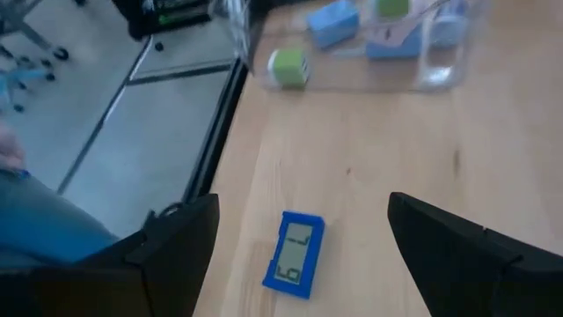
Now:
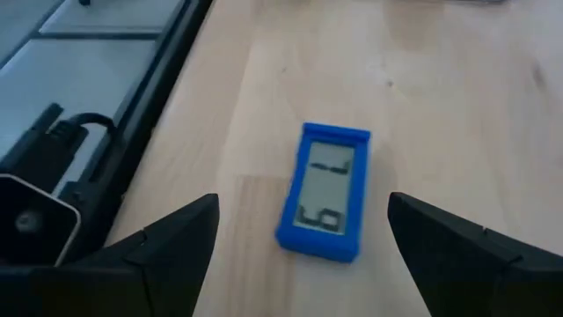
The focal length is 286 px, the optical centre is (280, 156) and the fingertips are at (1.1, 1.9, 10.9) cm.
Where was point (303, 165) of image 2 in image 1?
[282, 239]
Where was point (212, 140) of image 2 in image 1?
[236, 215]
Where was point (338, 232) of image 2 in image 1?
[296, 282]
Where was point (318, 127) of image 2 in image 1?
[291, 214]
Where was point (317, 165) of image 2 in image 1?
[290, 239]
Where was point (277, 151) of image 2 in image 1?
[273, 224]
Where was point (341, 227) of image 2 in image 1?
[298, 279]
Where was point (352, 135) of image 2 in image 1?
[311, 219]
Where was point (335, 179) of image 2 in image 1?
[299, 248]
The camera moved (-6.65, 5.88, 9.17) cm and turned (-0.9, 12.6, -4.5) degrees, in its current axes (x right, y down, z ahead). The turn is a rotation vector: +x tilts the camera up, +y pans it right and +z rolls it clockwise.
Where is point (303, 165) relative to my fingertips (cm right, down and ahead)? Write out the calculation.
In image 1: (282, 239)
Lens distortion: small
Without the rotation = (282, 239) rotated by (0.9, -12.6, 4.5) degrees = (212, 234)
Disparity in x = 212 − 303 = -91 px
Pixels from centre = 212 − 280 = -68 px
Depth = (focal length × move right − pixels from centre × move ahead) ÷ disparity = (286 × (-6.65) − (-68) × 9.17) ÷ (-91) = (-1901.9 − (-623.56)) ÷ (-91) = -1278.34 ÷ (-91) = 14.0 cm
Right of the camera = (x − centre x) × depth ÷ focal length = (303 − 280) × 14.0 ÷ 286 = 1.1 cm
Down from the camera = (y − centre y) × depth ÷ focal length = (165 − 156) × 14.0 ÷ 286 = 0.4 cm
Offset = (right, down, depth) − fingertips = (1.1, 0.4, 14.0) − (1.1, 1.9, 10.9) = (0.0, -1.5, 3.1) cm
Between the fingers? no
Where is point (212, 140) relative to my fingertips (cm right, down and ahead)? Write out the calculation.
In image 1: (236, 215)
Lens distortion: small
Without the rotation = (236, 215) rotated by (0.9, -12.6, 4.5) degrees = (164, 207)
Disparity in y = 207 − 140 = 67 px
Pixels from centre = 207 − 156 = 51 px
Depth = (focal length × move down − pixels from centre × move ahead) ÷ disparity = (286 × 5.88 − 51 × 9.17) ÷ 67 = (1681.68 − 467.67) ÷ 67 = 1214.01 ÷ 67 = 18.1 cm
Right of the camera = (x − centre x) × depth ÷ focal length = (212 − 280) × 18.1 ÷ 286 = -4.3 cm
Down from the camera = (y − centre y) × depth ÷ focal length = (140 − 156) × 18.1 ÷ 286 = -1.0 cm
Offset = (right, down, depth) − fingertips = (-4.3, -1.0, 18.1) − (1.1, 1.9, 10.9) = (-5.4, -2.9, 7.2) cm
Between the fingers? no
